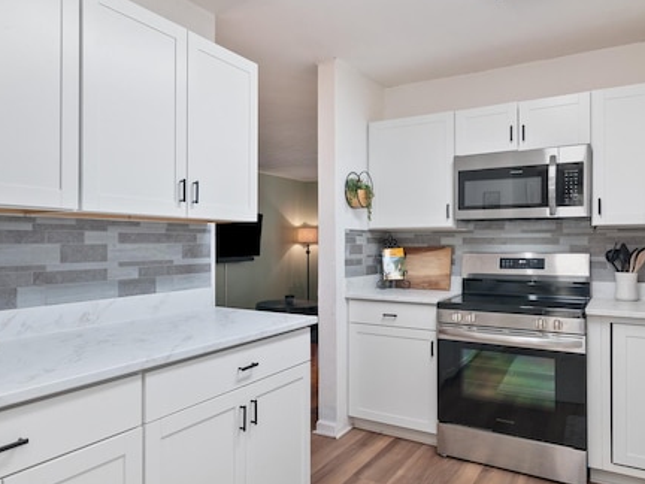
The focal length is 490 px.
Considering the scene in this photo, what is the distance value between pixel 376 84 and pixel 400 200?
998 mm

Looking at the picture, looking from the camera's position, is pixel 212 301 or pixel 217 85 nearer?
pixel 217 85

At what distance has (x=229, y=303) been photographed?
269 inches

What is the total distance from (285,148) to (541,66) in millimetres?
3416

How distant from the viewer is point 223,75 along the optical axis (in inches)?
84.8

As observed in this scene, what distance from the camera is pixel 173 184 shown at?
1935 mm

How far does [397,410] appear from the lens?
3.14m

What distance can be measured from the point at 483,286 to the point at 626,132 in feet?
4.14

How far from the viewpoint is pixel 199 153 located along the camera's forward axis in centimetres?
204

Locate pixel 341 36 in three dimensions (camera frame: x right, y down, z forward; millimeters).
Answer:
(108, -1234, 2874)

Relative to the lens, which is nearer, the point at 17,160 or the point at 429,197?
the point at 17,160

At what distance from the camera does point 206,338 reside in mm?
1698

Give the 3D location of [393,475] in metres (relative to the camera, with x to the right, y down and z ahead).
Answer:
(0.38, 1.26, 2.70)

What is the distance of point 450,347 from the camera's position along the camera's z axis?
9.54 ft

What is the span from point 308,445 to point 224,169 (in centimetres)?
128

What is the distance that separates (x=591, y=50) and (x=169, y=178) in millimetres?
2774

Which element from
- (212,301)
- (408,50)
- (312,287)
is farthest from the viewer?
(312,287)

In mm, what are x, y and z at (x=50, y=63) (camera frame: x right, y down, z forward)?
(-877, -574, 1503)

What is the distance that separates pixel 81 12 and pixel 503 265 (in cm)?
284

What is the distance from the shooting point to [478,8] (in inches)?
98.7

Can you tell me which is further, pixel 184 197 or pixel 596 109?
pixel 596 109

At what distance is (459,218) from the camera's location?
324cm

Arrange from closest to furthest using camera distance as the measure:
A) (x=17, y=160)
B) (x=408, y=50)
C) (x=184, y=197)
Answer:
(x=17, y=160)
(x=184, y=197)
(x=408, y=50)
